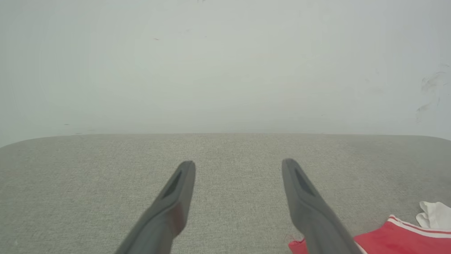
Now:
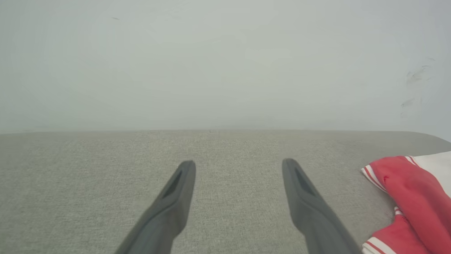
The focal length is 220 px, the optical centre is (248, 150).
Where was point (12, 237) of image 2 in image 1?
[90, 211]
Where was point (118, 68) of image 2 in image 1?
[156, 81]
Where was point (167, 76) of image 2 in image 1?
[197, 86]
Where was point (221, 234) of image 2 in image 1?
[246, 215]
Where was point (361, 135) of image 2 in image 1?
[373, 139]
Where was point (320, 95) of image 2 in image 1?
[336, 102]
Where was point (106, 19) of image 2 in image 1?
[148, 39]
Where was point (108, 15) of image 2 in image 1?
[150, 36]
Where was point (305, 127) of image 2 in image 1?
[322, 131]
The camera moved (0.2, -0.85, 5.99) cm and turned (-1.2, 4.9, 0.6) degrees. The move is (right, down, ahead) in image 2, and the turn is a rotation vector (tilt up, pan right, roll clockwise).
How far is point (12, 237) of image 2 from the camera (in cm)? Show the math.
Match in image 1: (90, 211)
Lens distortion: too large to triangulate
Depth ≈ 19.2 cm
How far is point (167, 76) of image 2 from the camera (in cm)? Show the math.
Match in image 1: (197, 86)
Lens distortion: small
With the camera's turn undone = (197, 86) rotated by (1.2, -4.9, -0.6) degrees = (176, 80)
Disparity in x = 176 - 167 = 9 px, too small to triangulate
Depth ≈ 51.7 cm
